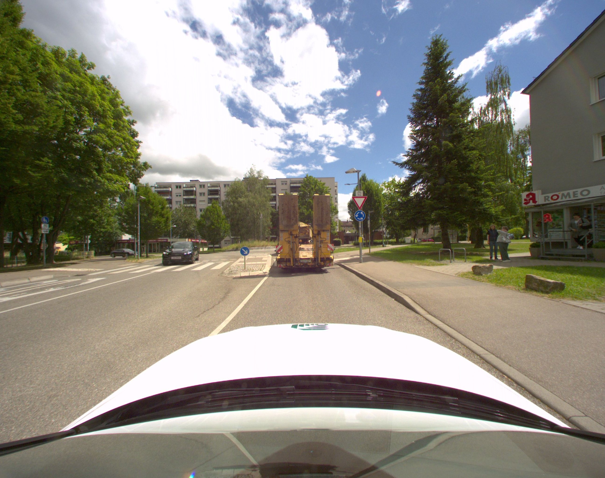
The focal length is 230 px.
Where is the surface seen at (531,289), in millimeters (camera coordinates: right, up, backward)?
(5351, -1217, -5388)

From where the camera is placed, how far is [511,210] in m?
19.6

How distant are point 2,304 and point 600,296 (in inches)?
558

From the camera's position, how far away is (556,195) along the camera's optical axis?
12.0 meters

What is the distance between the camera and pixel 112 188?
14.5 meters

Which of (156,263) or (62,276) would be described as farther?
(156,263)

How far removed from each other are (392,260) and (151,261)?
60.9 feet

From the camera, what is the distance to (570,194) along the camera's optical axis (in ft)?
37.7

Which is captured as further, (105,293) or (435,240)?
(435,240)

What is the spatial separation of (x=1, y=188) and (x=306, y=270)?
1668 centimetres

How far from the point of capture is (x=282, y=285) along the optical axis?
25.0 feet

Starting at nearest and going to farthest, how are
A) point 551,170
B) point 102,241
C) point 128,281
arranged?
1. point 128,281
2. point 551,170
3. point 102,241

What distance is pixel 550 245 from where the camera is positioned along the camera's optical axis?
11.2 m

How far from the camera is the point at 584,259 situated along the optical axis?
969cm

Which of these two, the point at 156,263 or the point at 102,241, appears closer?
the point at 156,263

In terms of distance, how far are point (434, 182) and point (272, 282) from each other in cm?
1435

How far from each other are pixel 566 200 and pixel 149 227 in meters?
30.6

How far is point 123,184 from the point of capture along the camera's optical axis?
16.0 m

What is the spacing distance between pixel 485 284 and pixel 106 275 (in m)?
15.6

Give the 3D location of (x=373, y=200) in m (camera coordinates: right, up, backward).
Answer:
(8.89, 4.83, -30.13)

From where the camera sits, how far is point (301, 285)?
7648 millimetres

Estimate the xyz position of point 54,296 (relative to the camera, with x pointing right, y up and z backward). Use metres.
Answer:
(-7.36, -1.69, -6.61)

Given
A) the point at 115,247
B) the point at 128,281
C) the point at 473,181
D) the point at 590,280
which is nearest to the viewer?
the point at 590,280
